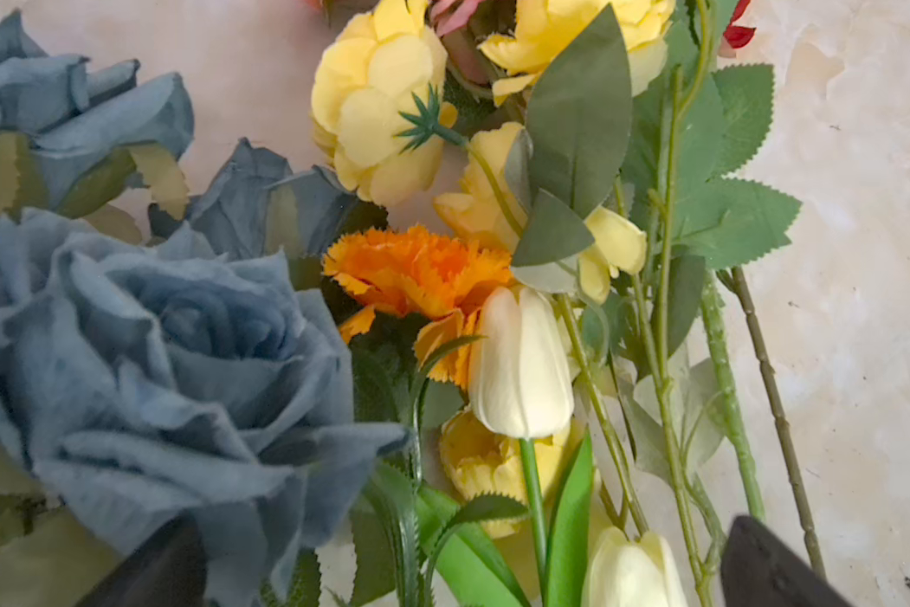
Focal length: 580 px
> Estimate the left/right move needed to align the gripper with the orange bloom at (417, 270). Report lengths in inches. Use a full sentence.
I need to move sideways to line up with the orange bloom at (417, 270), and the move is 0.5 in to the left.
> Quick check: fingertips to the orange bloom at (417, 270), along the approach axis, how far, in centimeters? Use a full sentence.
The remaining forward travel before the fingers are even with the orange bloom at (417, 270) is 8.2 cm.
